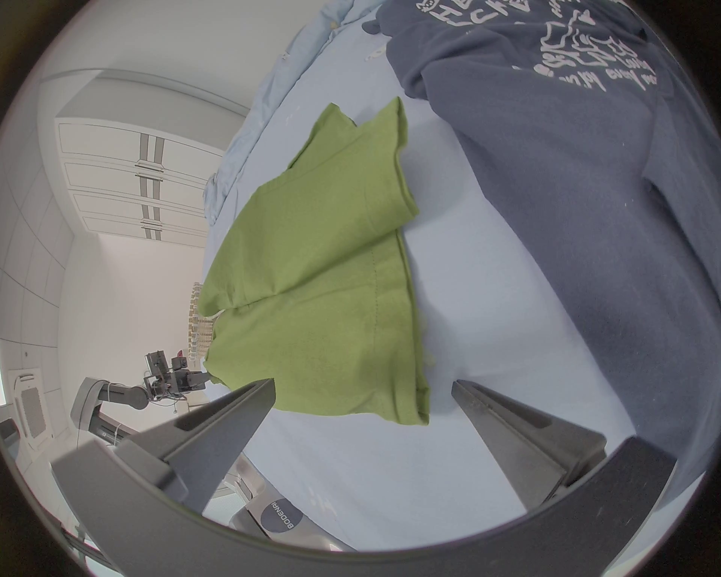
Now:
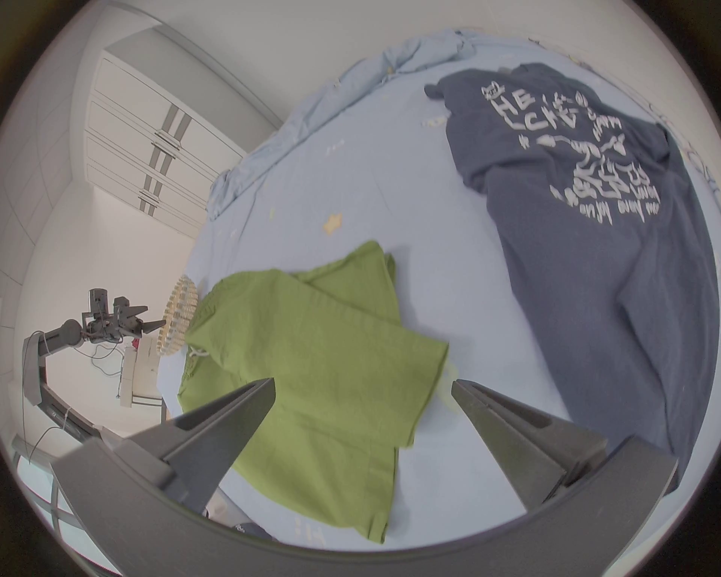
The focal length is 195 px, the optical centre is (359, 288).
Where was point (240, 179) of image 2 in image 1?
[224, 178]
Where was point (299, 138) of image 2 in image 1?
[264, 119]
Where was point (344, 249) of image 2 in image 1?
hidden
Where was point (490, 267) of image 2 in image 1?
[452, 173]
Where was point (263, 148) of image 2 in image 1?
[235, 141]
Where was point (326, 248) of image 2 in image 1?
hidden
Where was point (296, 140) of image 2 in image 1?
[262, 123]
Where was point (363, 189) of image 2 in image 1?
hidden
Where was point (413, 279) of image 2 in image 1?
hidden
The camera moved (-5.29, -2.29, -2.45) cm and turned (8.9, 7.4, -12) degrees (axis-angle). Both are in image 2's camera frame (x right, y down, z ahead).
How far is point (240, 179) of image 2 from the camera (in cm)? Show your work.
Same point in image 1: (224, 178)
Lens distortion: too large to triangulate
Depth: about 70.3 cm
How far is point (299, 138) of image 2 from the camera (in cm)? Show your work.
Same point in image 1: (264, 119)
Lens distortion: too large to triangulate
Depth: about 51.7 cm
